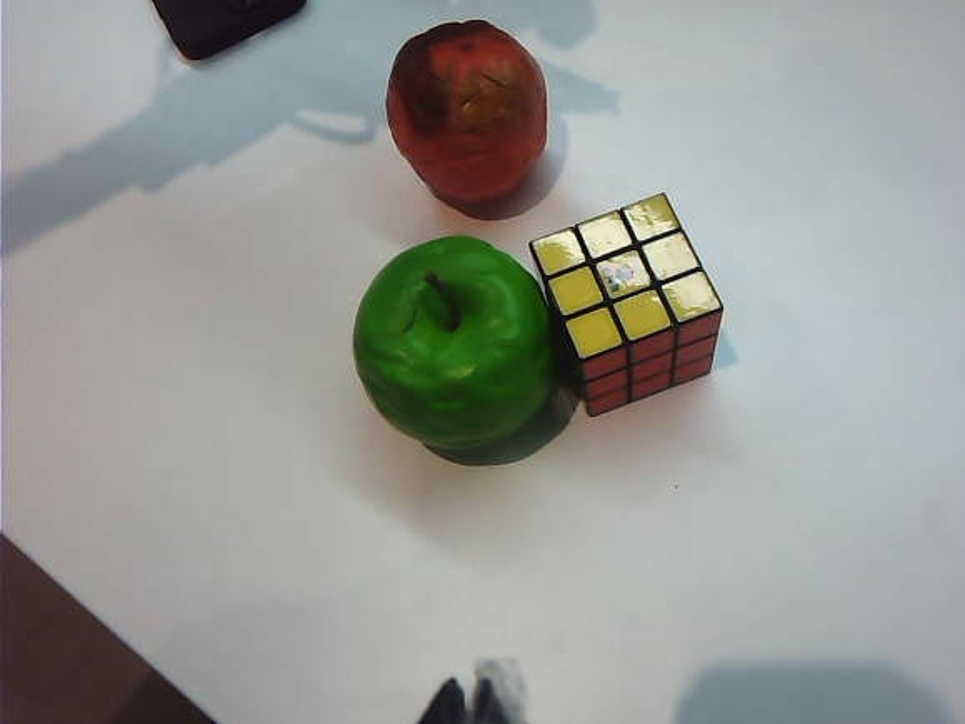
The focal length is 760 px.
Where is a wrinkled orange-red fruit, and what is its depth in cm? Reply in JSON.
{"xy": [469, 99], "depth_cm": 31.6}
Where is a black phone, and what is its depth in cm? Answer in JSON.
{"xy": [202, 25], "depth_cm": 42.7}
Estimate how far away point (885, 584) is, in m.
0.29
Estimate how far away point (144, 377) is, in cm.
35.7
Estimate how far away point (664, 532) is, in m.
0.30
